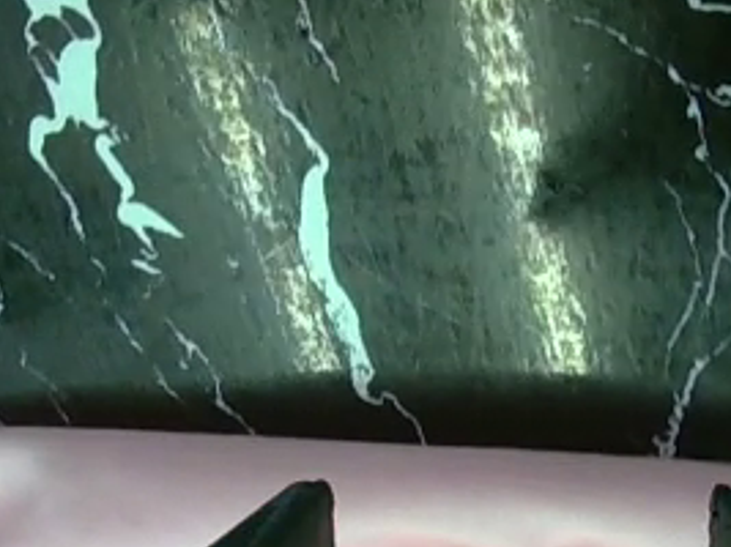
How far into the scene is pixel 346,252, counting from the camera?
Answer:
The camera depth at pixel 346,252 is 0.190 meters.
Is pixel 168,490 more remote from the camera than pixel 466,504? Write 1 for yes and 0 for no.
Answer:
1
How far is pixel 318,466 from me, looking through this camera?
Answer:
Seen from the camera, pixel 318,466 lies at a depth of 0.215 meters.
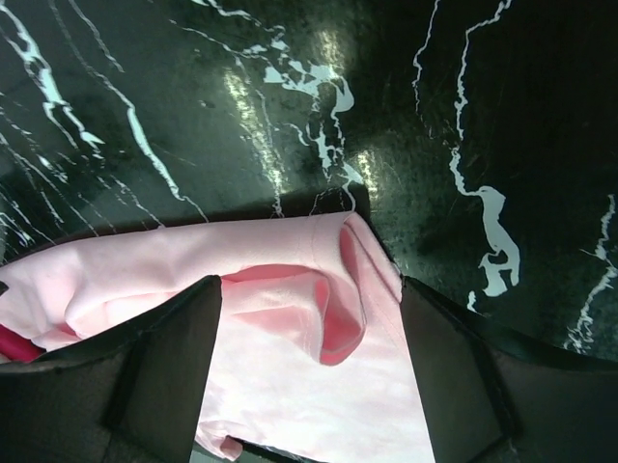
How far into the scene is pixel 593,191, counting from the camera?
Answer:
The camera depth at pixel 593,191 is 0.108 meters.
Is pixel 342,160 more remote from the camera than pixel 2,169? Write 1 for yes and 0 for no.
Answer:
0
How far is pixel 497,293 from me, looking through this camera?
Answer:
Seen from the camera, pixel 497,293 lies at a depth of 0.148 meters.
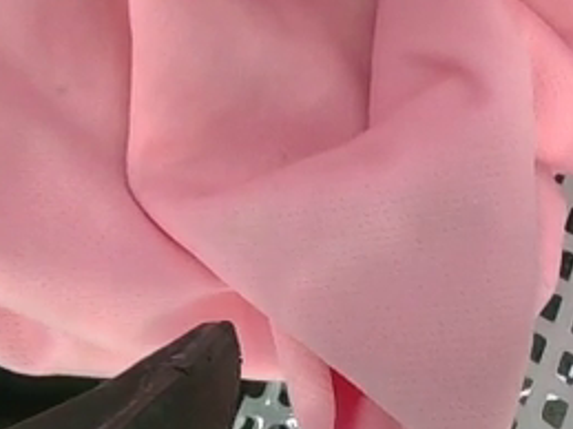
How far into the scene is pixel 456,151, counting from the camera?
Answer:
The camera depth at pixel 456,151 is 0.154 meters.
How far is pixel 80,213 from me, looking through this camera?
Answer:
Seen from the camera, pixel 80,213 lies at a depth of 0.167 meters.
